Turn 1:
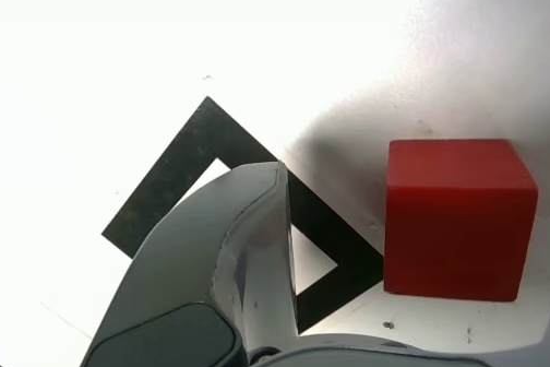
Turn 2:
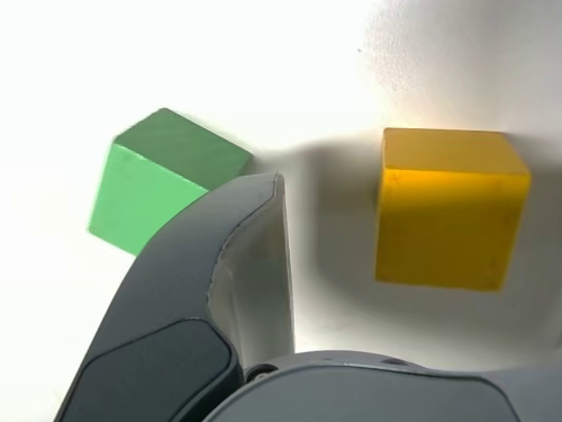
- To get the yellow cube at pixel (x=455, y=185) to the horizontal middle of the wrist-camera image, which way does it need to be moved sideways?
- Left.
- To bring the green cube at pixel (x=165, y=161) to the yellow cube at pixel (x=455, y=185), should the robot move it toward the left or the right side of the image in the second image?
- Right.
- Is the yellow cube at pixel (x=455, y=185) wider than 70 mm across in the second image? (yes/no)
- No.
